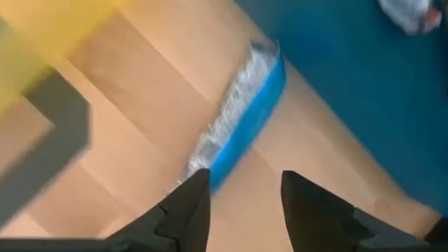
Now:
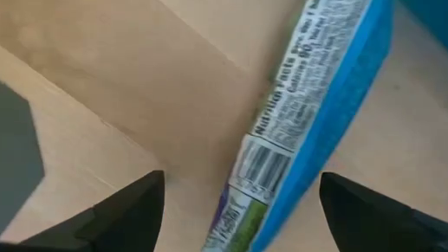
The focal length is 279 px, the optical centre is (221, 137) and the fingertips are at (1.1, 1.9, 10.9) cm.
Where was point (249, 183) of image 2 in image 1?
[200, 157]
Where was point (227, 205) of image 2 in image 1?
[189, 167]
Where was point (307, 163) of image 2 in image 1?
[230, 151]
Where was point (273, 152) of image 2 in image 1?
[216, 144]
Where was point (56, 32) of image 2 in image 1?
[112, 69]
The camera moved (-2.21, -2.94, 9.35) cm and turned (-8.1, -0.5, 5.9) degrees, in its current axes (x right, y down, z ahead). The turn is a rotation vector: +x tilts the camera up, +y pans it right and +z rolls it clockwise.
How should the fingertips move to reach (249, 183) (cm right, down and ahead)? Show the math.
Same point in image 1: (200, 157)
Lens distortion: small
Without the rotation = (200, 157) rotated by (8.1, 0.5, -5.9) degrees = (203, 119)
Disparity in y = 119 − 183 = -64 px
Pixels from centre = 119 − 137 = -18 px
Depth = (focal length × move down − pixels from centre × move ahead) ÷ disparity = (279 × (-2.94) − (-18) × 9.35) ÷ (-64) = (-820.26 − (-168.3)) ÷ (-64) = -651.96 ÷ (-64) = 10.2 cm
Right of the camera = (x − centre x) × depth ÷ focal length = (249 − 221) × 10.2 ÷ 279 = 1.0 cm
Down from the camera = (y − centre y) × depth ÷ focal length = (183 − 137) × 10.2 ÷ 279 = 1.7 cm
Offset = (right, down, depth) − fingertips = (1.0, 1.7, 10.2) − (1.1, 1.9, 10.9) = (-0.1, -0.2, -0.7) cm
Would closing now pinch that exact spot? yes
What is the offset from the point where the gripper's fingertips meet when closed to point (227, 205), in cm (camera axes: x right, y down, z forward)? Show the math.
Same point in image 1: (189, 167)
Lens distortion: small
Without the rotation = (189, 167) rotated by (8.1, 0.5, -5.9) degrees = (193, 130)
Disparity in y = 130 − 205 = -75 px
Pixels from centre = 130 − 137 = -7 px
Depth = (focal length × move down − pixels from centre × move ahead) ÷ disparity = (279 × (-2.94) − (-7) × 9.35) ÷ (-75) = (-820.26 − (-65.45)) ÷ (-75) = -754.81 ÷ (-75) = 10.1 cm
Right of the camera = (x − centre x) × depth ÷ focal length = (227 − 221) × 10.1 ÷ 279 = 0.2 cm
Down from the camera = (y − centre y) × depth ÷ focal length = (205 − 137) × 10.1 ÷ 279 = 2.5 cm
Offset = (right, down, depth) − fingertips = (0.2, 2.5, 10.1) − (1.1, 1.9, 10.9) = (-0.9, 0.6, -0.8) cm
Would closing now pinch that exact spot? yes
